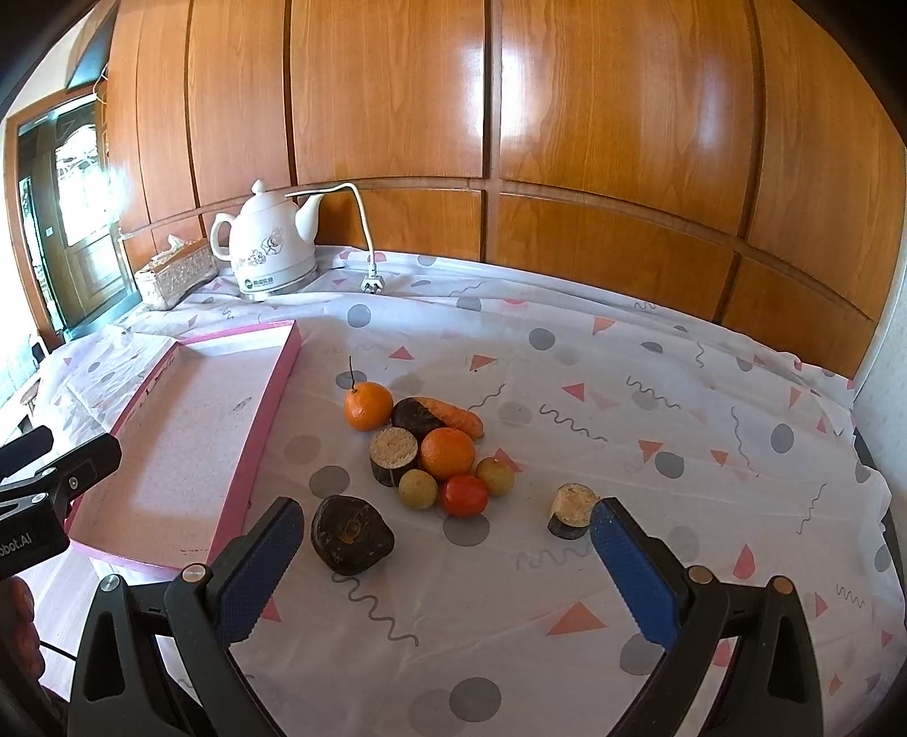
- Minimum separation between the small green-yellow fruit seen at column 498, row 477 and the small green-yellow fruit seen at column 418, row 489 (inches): 1.2
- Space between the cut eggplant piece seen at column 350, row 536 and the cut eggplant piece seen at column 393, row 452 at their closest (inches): 1.2
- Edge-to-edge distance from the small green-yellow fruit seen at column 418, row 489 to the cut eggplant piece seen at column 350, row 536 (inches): 1.0
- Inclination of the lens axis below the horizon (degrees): 36
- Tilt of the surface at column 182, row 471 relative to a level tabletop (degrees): 2
